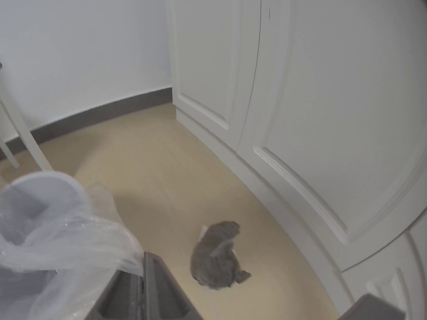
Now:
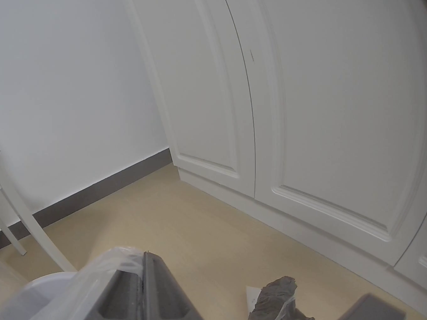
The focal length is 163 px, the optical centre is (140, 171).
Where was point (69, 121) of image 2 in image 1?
[75, 41]
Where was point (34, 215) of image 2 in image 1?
[32, 132]
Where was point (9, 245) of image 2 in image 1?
[5, 160]
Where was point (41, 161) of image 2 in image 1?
[42, 80]
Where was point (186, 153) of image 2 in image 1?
[186, 95]
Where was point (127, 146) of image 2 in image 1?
[131, 76]
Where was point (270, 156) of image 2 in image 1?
[261, 116]
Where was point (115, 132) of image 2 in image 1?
[122, 59]
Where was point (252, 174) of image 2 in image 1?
[241, 129]
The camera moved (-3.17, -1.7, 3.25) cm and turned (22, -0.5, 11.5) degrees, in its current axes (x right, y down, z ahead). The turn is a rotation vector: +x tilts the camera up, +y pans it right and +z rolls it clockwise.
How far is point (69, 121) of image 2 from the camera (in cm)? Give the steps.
Match in image 1: (75, 41)
Lens distortion: too large to triangulate
Estimated depth ~ 68.6 cm
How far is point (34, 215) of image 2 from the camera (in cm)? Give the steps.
Match in image 1: (32, 132)
Lens distortion: too large to triangulate
Estimated depth ~ 71.6 cm
